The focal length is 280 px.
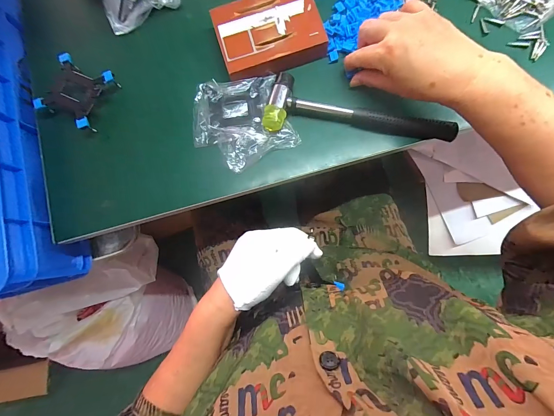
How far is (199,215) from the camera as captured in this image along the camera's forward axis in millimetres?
556

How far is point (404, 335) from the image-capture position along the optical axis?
9.06 inches

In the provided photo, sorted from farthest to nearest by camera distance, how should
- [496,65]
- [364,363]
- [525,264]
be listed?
[525,264]
[496,65]
[364,363]

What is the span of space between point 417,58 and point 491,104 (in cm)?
8.7

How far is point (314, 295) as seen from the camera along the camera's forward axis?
0.960ft

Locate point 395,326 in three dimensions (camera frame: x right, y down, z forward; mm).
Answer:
(102, 102, 239)

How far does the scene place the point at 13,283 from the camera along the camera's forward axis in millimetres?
321

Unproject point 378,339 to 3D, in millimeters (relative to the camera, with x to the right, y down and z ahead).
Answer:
(81, 105, 221)

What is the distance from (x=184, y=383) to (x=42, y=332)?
0.58 meters

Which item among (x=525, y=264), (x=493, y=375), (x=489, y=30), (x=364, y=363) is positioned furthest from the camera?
(x=489, y=30)

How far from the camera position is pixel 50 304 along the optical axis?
641 mm

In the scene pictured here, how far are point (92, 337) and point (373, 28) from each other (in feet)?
2.94

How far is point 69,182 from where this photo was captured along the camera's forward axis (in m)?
0.41

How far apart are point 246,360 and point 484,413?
0.584 feet

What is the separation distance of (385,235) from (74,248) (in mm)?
500

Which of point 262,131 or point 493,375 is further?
point 262,131

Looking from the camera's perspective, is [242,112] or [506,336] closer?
[506,336]

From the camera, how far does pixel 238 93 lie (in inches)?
15.40

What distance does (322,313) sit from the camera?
0.28m

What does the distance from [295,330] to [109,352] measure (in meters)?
0.73

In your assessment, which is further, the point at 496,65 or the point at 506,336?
the point at 496,65

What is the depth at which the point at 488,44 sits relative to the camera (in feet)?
1.25

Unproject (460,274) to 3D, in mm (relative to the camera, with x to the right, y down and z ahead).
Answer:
(695, 251, 1048)
